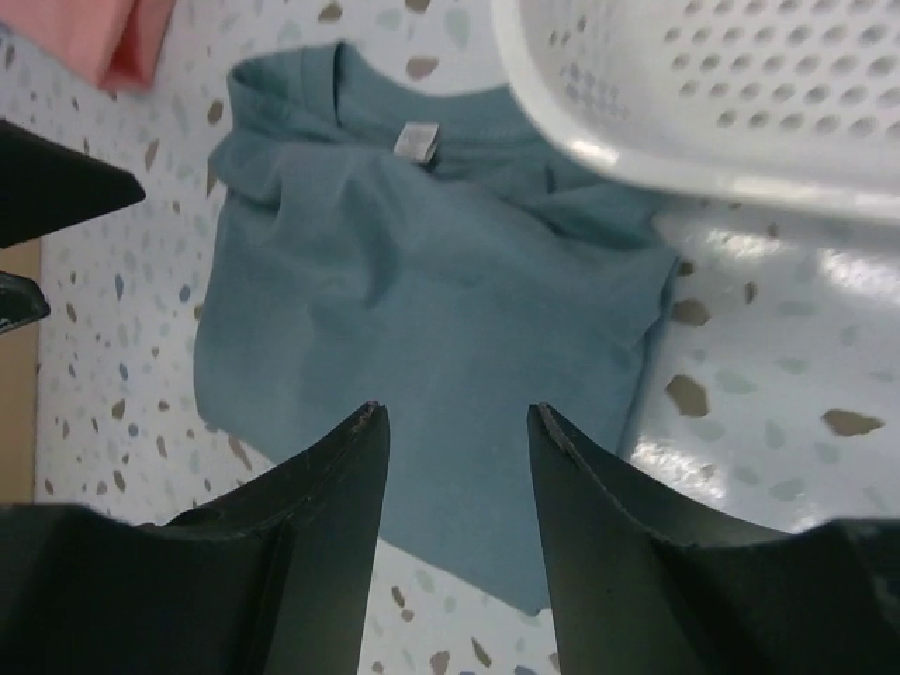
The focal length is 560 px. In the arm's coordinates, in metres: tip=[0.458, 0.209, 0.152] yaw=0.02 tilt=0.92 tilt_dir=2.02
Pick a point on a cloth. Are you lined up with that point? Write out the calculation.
Cloth: pixel (332, 239)
Spot straight below the gripper: (582, 371)
Gap right in the image ≈ -0.115 m
Gap up in the image ≈ 0.062 m
Image right, in the arm's axes = (cos(yaw), sin(yaw)) = (cos(0.02), sin(0.02)) = (1.000, 0.020)
Image up, in the arm's axes = (-sin(yaw), cos(yaw)) = (-0.020, 1.000)
Move = gap right × image right + gap up × image up = -0.115 × (1.000, 0.020) + 0.062 × (-0.020, 1.000) = (-0.116, 0.060) m
Goal = tip + move = (0.458, 0.209) + (-0.116, 0.060) = (0.342, 0.269) m
Distance to move = √((-0.116)² + 0.060²) = 0.131 m
Lined up (within 0.02 m)? 0.131 ≥ 0.02, so no
